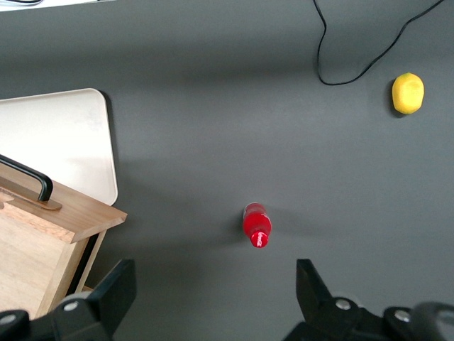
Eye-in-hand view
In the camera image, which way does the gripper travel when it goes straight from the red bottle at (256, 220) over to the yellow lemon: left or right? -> right
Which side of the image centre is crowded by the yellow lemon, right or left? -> right
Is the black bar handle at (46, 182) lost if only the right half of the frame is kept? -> yes
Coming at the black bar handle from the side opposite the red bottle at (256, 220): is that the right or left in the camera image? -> left
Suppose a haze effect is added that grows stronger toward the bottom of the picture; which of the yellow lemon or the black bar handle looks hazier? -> the black bar handle
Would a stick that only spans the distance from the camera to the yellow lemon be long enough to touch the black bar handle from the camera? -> yes
